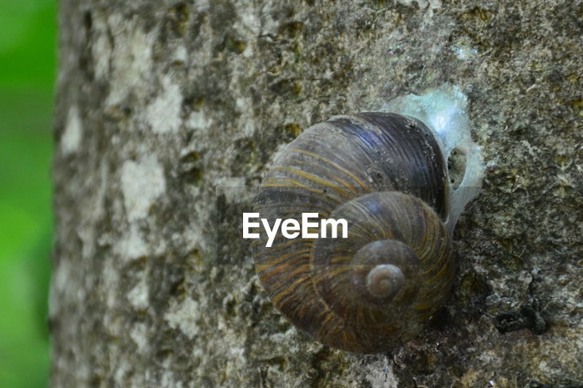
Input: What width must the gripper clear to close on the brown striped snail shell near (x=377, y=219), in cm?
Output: It's about 3.2 centimeters across.
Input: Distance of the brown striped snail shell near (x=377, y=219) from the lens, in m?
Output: It's about 0.174 meters away.
